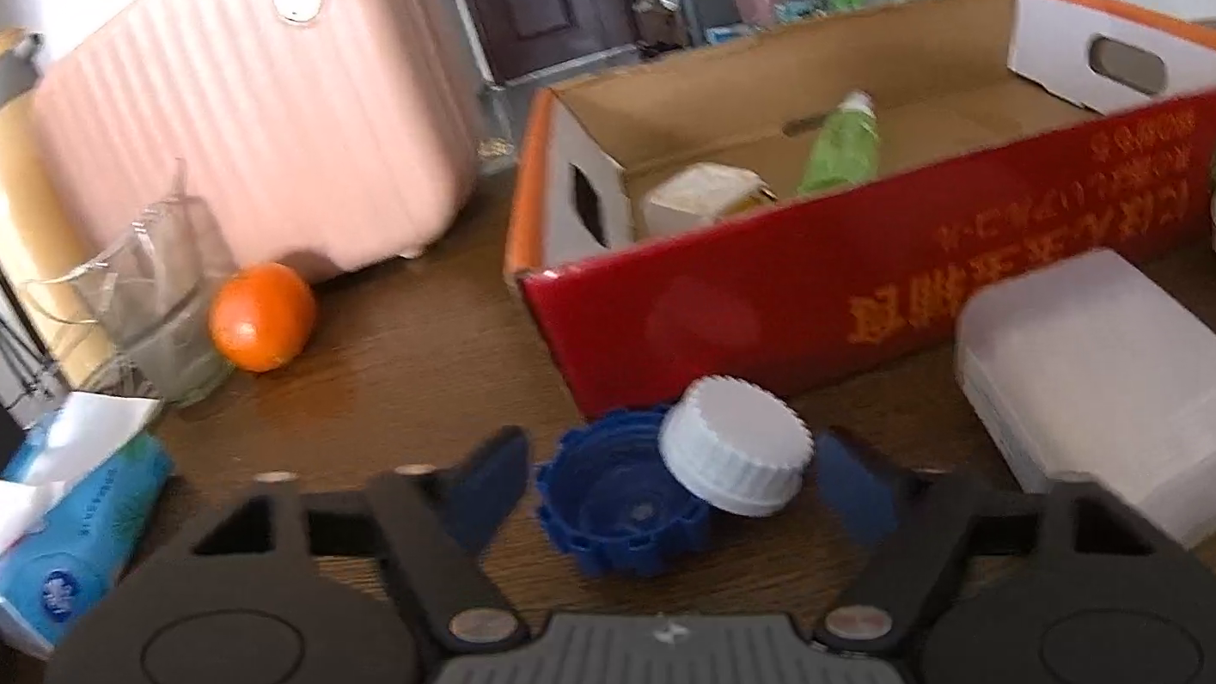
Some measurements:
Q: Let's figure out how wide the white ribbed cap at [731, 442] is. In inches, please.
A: 1.5 in
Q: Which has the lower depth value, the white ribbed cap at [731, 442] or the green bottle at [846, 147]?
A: the white ribbed cap
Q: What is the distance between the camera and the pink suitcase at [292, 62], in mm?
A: 296 mm
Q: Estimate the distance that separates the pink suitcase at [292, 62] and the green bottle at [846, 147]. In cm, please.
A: 29.8 cm
